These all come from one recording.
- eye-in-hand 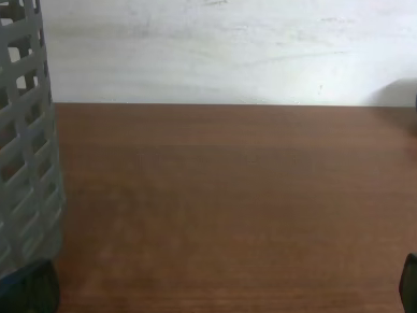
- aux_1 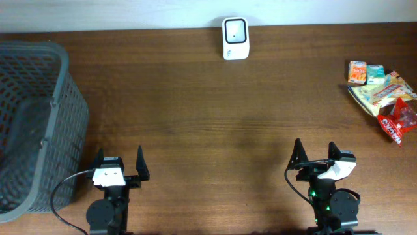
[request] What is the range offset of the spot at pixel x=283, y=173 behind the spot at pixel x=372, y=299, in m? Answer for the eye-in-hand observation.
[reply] 0.158 meters
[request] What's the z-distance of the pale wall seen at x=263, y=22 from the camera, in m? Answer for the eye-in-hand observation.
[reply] 0.557 meters
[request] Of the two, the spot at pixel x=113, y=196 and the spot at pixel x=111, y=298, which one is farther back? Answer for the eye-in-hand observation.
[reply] the spot at pixel x=113, y=196
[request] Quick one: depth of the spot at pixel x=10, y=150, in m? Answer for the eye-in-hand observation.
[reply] 0.227 meters
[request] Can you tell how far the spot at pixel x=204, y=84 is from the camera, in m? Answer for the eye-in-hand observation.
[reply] 0.621 meters
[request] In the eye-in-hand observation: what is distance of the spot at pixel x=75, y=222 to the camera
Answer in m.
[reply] 0.372 meters
